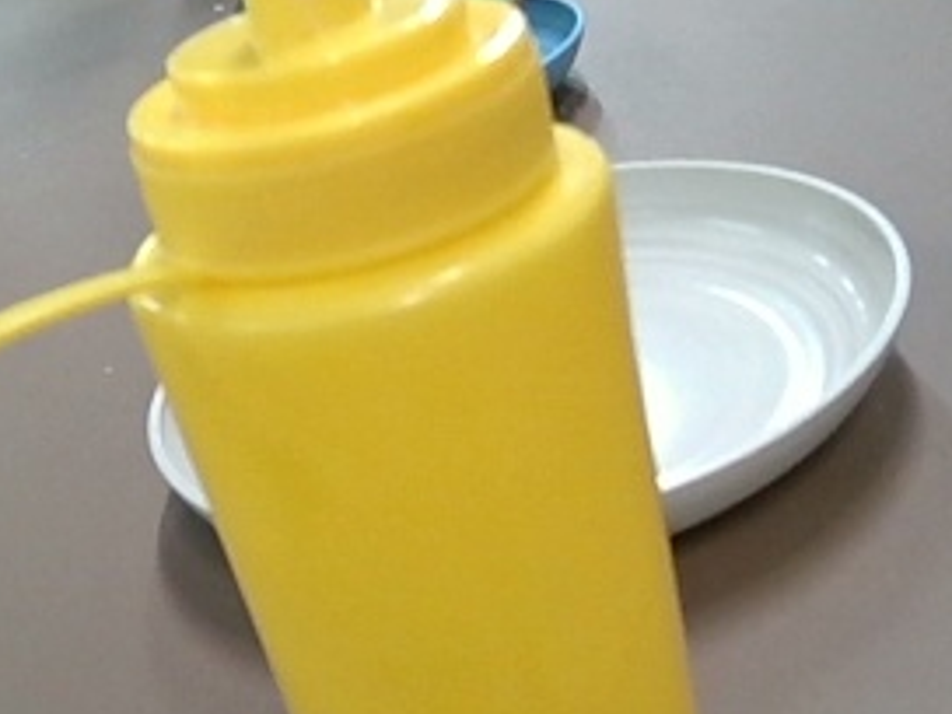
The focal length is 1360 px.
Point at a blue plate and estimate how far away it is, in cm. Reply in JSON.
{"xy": [565, 36], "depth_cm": 59.4}
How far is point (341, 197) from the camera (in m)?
0.108
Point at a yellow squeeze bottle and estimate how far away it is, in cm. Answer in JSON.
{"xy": [379, 306], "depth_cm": 11.0}
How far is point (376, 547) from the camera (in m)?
0.123
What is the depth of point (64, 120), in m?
0.777
